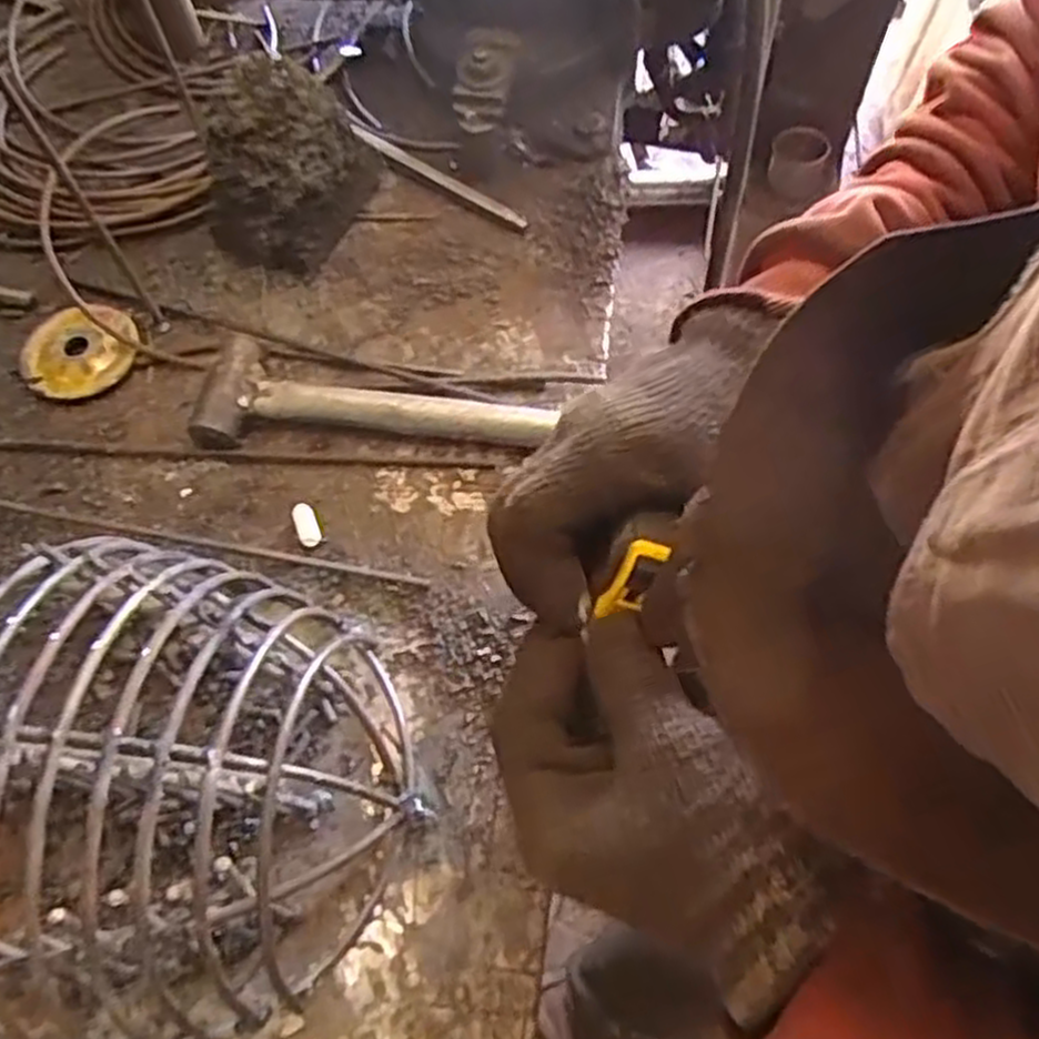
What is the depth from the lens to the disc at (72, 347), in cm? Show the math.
Edge pixels: (19, 354), (137, 354)
Physical span across the line of sight ≈ 7.7 cm
Apparent span = 137 − 19 = 118 px
Focal length ≈ 860 px
Distance = focal length × physical span / apparent span = 860 × 7.7 / 118 = 56.1 cm
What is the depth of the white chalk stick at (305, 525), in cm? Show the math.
Edge pixels: (299, 503), (314, 548)
Physical span across the line of sight ≈ 2.8 cm
Apparent span = √((314 − 299)² + (548 − 503)²) = 47 px
Distance = focal length × physical span / apparent span = 860 × 2.8 / 47 = 51.2 cm
